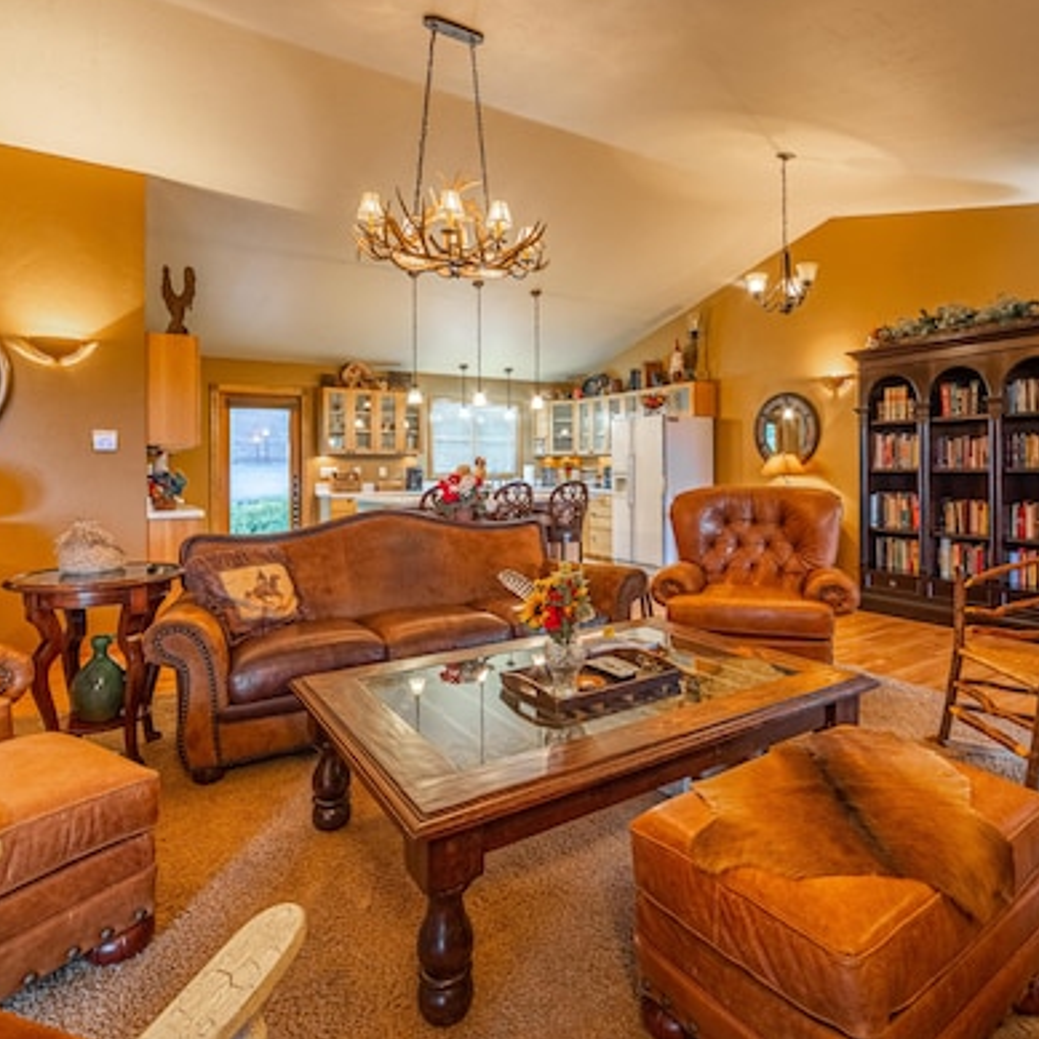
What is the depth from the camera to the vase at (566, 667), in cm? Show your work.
Opposite edges: (564, 640), (564, 698)
Real size across the view ≈ 18.3 cm
Size in pixels = 698 − 640 = 58 px
Focal length ≈ 700 px
Depth = focal length × real size / size in pixels = 700 × 18.3 / 58 = 220.9 cm
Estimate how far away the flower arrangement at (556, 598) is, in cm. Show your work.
Opposite edges: (582, 568), (528, 629)
Real size across the view ≈ 24.8 cm
Size in pixels = √((582 − 528)² + (629 − 568)²) = 81 px
Depth = focal length × real size / size in pixels = 700 × 24.8 / 81 = 214.3 cm
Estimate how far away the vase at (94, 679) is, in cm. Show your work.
Opposite edges: (97, 634), (97, 725)
Real size across the view ≈ 36.4 cm
Size in pixels = 725 − 634 = 91 px
Depth = focal length × real size / size in pixels = 700 × 36.4 / 91 = 280.0 cm
